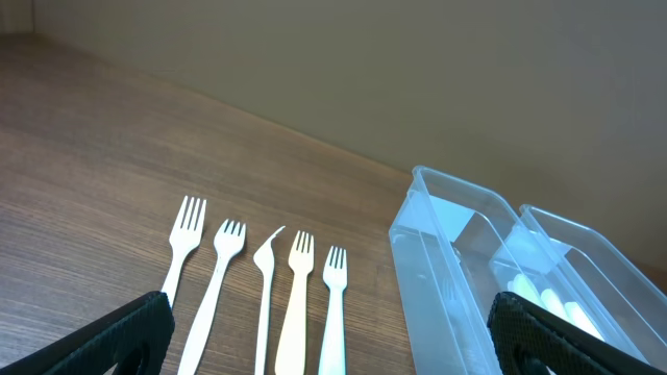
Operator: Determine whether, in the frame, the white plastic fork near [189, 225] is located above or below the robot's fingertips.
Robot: above
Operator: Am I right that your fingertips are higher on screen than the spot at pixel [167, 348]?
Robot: yes
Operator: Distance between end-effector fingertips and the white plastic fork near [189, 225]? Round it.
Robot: 0.28 metres
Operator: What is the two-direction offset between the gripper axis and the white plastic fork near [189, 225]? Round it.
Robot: 0.14 metres left, 0.11 metres down
